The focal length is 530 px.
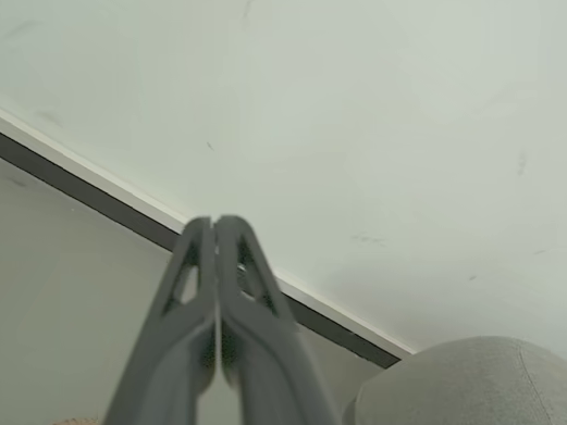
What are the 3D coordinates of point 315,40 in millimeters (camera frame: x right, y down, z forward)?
(37, -203, 632)

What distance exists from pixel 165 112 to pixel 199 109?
0.147 ft

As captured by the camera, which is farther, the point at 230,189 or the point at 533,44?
the point at 230,189

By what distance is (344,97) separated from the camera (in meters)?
0.68

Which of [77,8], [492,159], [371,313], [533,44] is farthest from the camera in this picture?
[371,313]

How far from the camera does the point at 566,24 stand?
0.64m

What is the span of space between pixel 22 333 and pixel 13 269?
0.09 m

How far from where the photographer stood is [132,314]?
0.70 metres

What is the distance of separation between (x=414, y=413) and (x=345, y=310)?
0.996 feet

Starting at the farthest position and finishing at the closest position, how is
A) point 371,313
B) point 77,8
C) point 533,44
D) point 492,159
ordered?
point 371,313 → point 492,159 → point 533,44 → point 77,8

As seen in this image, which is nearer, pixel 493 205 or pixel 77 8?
pixel 77 8

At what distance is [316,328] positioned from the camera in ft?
3.15

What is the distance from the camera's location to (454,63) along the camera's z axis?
0.66 m

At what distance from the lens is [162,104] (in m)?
0.67

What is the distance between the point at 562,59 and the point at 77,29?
22.74 inches

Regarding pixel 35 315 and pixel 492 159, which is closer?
pixel 35 315

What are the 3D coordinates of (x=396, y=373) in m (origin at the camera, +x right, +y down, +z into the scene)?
(0.143, 0.207, 0.715)

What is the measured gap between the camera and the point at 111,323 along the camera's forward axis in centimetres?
66.9

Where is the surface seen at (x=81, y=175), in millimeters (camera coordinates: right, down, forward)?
(-285, -52, 719)

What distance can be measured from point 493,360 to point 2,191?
0.64 metres

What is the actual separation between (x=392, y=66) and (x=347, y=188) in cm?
18.8

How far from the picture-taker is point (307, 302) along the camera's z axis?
910mm

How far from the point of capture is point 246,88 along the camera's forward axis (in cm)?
66.6
